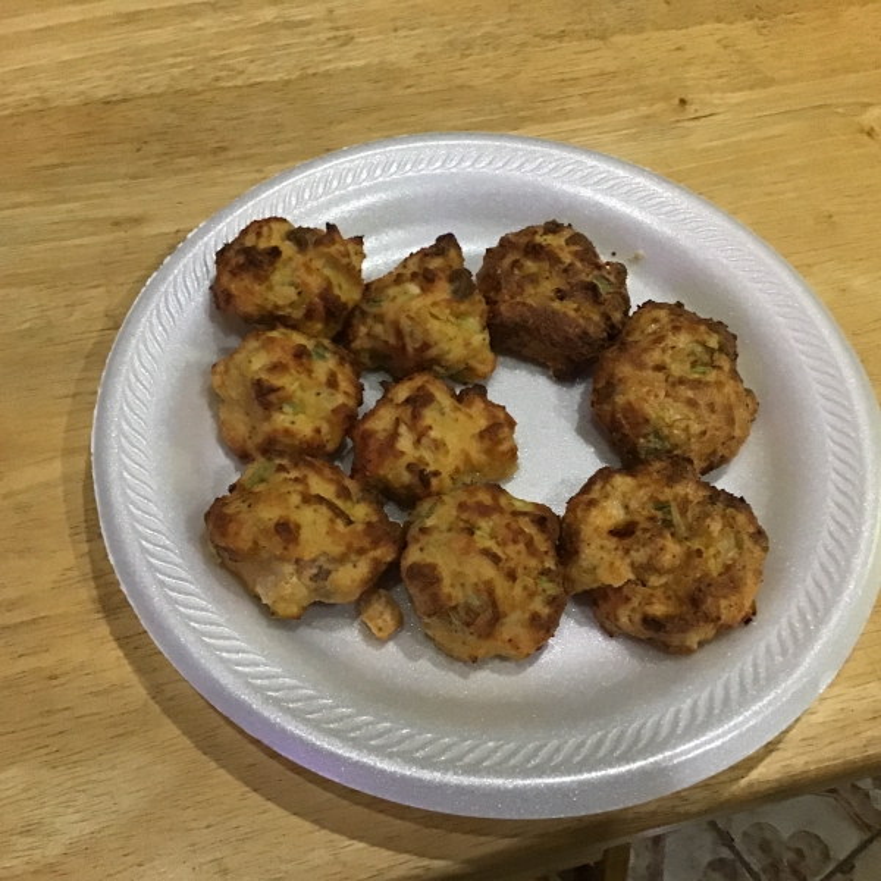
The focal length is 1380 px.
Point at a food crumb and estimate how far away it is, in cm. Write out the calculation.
Position in the image: (381, 613)
Opposite edges: (369, 591), (391, 635)
Span in the image = sqrt((391 - 369)^2 + (635 - 591)^2) = 49 px
Actual span: about 1.4 cm
Depth = focal length * actual span / span in the image = 1380 * 1.4 / 49 = 39.4 cm
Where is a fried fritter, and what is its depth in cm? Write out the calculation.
Position in the image: (662, 554)
Opposite edges: (566, 510), (753, 596)
Span in the image = sqrt((753 - 566)^2 + (596 - 510)^2) = 206 px
Actual span: about 5.9 cm
Depth = focal length * actual span / span in the image = 1380 * 5.9 / 206 = 39.5 cm
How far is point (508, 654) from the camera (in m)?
0.387
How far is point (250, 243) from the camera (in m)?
0.437
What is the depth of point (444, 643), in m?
0.388
